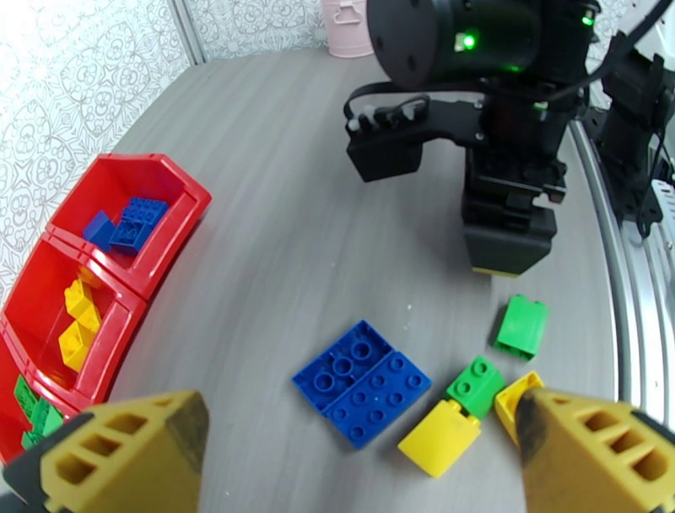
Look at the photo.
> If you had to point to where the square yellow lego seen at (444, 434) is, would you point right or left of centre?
right
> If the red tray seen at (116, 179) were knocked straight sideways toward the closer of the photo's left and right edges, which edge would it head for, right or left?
left
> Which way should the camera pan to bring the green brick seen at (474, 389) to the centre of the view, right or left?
right
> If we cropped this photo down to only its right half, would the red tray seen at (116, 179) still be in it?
no
